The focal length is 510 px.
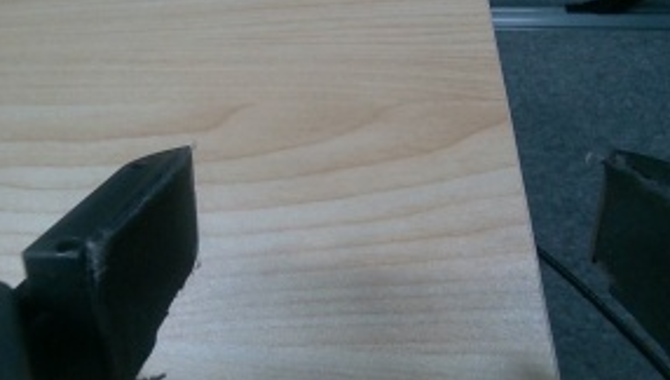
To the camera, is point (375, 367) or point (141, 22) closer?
point (375, 367)

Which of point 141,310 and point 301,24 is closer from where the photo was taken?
point 141,310

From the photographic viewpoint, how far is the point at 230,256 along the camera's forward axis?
0.145 m

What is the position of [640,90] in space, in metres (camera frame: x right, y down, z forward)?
(0.614, -0.200, 0.994)

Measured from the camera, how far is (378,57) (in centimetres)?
19.5

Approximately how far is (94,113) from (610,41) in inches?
46.53

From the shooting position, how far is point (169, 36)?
21.7cm

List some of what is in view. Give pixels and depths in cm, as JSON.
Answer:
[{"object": "grey floor", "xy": [668, 97], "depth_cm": 97.4}]

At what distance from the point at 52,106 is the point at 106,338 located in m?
0.160

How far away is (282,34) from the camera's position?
0.691 feet

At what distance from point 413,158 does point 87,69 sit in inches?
5.50

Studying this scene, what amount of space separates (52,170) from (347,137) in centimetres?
10.0

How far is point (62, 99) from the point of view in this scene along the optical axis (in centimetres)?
19.6

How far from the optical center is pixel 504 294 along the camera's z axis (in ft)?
0.428

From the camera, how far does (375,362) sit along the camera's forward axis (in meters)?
0.123

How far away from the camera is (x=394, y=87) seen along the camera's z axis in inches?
7.23

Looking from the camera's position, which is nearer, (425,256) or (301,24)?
(425,256)

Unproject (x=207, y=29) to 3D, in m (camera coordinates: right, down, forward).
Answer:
(-0.055, -0.070, 0.218)
